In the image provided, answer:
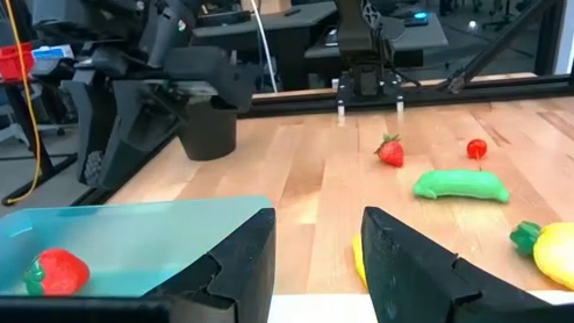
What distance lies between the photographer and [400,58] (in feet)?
3.232

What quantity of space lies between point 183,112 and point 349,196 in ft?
0.767

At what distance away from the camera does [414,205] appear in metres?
0.414

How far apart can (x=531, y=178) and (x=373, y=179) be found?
0.181 m

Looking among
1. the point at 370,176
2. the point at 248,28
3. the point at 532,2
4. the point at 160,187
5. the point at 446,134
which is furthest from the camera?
the point at 248,28

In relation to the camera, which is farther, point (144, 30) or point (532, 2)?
point (532, 2)

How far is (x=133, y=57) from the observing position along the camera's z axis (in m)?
0.274

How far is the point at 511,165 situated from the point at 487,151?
0.159 ft

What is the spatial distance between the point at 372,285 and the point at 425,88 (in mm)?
693

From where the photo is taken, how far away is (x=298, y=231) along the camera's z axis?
0.395 m

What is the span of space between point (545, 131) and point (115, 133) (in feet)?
1.871

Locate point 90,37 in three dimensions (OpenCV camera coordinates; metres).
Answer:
(-0.132, -0.083, 0.250)

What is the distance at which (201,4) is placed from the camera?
31.4cm

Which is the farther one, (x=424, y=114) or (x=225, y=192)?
(x=424, y=114)

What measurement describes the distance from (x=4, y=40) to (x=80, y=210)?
3.925 meters

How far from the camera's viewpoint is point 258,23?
3.445 feet

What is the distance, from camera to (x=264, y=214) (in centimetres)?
9.9

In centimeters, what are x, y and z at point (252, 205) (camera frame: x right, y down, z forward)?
(-2.9, 3.7, 32.3)

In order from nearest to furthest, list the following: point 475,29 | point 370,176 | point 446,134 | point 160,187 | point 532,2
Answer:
point 370,176 → point 160,187 → point 446,134 → point 532,2 → point 475,29

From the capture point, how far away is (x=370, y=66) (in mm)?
695

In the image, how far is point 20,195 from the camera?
8.749 feet

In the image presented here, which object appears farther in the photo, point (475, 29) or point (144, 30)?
point (475, 29)

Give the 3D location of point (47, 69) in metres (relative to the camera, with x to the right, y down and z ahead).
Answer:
(-0.191, -0.073, 0.296)
